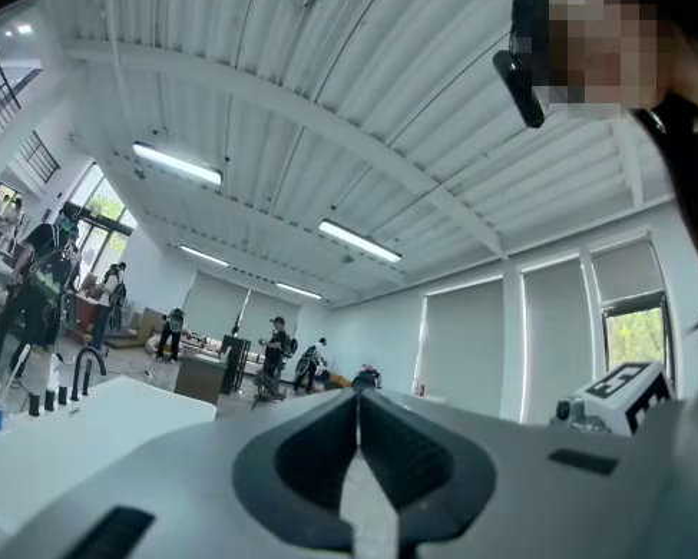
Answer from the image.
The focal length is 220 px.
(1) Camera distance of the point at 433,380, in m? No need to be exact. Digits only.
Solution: 3.02
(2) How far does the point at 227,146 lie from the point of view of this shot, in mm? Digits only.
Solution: 1947
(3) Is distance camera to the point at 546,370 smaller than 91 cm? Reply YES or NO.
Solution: NO
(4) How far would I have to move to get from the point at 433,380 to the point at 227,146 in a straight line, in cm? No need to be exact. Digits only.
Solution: 411
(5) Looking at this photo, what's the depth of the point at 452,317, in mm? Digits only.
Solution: 3134
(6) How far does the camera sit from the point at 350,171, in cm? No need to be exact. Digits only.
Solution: 205
